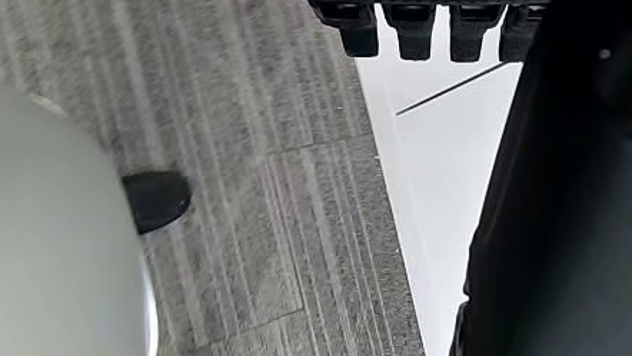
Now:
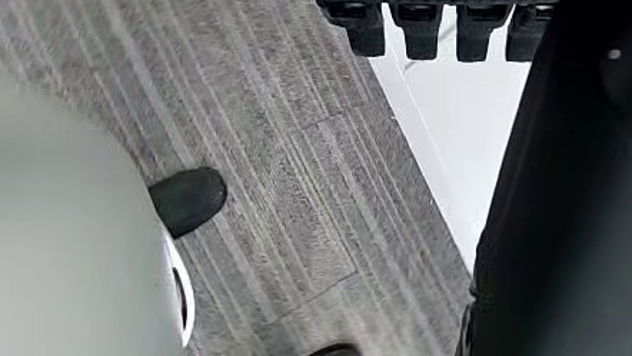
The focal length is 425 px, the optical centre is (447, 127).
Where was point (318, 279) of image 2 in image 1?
[260, 309]
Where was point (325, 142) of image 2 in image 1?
[303, 169]
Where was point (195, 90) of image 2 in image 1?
[182, 93]
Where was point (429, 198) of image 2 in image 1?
[396, 245]
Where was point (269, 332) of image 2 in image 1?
[195, 355]
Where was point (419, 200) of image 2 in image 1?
[385, 247]
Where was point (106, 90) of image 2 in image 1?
[92, 76]
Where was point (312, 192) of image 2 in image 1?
[277, 217]
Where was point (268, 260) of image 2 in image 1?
[213, 280]
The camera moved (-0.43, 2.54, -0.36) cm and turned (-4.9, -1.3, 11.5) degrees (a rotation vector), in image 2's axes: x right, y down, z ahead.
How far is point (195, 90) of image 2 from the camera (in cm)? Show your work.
Same point in image 1: (182, 93)
Lens distortion: small
Without the rotation = (182, 93) rotated by (4.9, 1.3, -11.5) degrees = (189, 109)
Disparity in y = 109 − 90 = 19 px
Pixels from centre = 109 − 127 = -18 px
Depth = (focal length × move down − pixels from centre × move ahead) / disparity = (425 × 2.54 − (-18) × (-0.36)) / 19 = (1079.5 − 6.48) / 19 = 1073.02 / 19 = 56.5 cm
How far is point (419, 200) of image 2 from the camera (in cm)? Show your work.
Same point in image 1: (385, 247)
Lens distortion: small
Without the rotation = (385, 247) rotated by (4.9, 1.3, -11.5) degrees = (417, 217)
Disparity in y = 217 − 200 = 17 px
Pixels from centre = 217 − 127 = 90 px
Depth = (focal length × move down − pixels from centre × move ahead) / disparity = (425 × 2.54 − 90 × (-0.36)) / 17 = (1079.5 − (-32.4)) / 17 = 1111.9 / 17 = 65.4 cm
